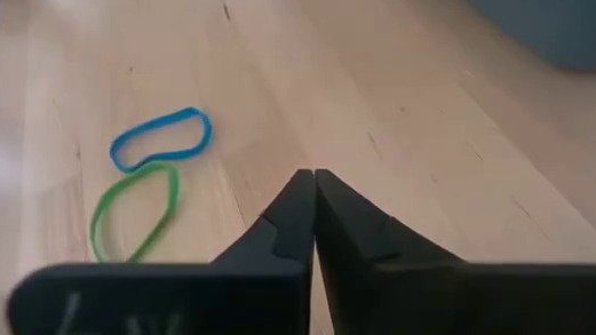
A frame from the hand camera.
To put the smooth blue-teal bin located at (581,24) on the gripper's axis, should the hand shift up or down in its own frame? up
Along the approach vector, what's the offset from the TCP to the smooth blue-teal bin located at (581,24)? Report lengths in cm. 7.0 cm
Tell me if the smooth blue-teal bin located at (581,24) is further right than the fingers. yes
